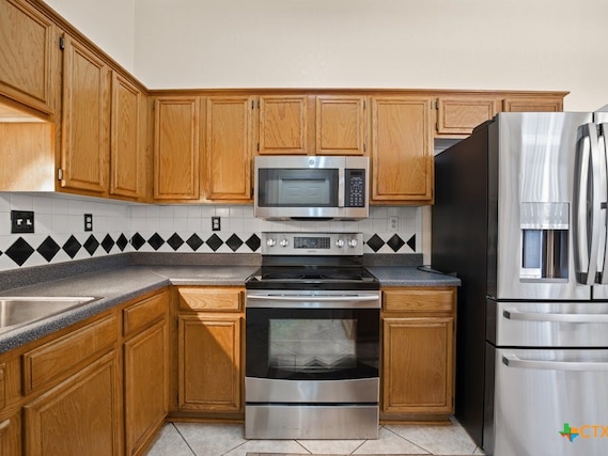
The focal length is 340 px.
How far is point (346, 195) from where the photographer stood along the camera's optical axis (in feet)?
7.30

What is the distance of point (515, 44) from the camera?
260 cm

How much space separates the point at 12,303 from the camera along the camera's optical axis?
1503mm

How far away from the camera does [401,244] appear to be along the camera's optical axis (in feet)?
8.70

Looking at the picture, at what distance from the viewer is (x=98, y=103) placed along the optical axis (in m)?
1.87

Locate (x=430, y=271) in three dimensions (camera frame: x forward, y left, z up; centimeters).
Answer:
(235, -90, -31)

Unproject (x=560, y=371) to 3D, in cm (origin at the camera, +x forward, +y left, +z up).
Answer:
(164, -128, -72)

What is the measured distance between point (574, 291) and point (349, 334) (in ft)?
3.85

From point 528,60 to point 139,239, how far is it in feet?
11.1

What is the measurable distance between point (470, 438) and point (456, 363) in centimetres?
41

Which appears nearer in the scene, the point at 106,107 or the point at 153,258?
the point at 106,107

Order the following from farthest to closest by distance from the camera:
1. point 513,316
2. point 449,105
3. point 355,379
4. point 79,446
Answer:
point 449,105 > point 355,379 > point 513,316 > point 79,446

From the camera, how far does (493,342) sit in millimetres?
1724

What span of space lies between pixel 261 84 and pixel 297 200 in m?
1.05

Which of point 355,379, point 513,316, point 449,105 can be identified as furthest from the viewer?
point 449,105

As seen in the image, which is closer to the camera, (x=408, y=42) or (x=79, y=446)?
(x=79, y=446)

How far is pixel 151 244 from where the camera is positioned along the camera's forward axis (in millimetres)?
2707

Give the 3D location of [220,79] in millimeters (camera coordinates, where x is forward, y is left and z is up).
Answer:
(2651, 651, 1164)

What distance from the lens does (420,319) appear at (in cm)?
202

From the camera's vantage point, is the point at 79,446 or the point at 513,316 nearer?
the point at 79,446

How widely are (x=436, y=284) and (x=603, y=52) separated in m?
2.42

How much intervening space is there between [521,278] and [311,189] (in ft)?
4.29

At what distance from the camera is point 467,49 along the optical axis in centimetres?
260
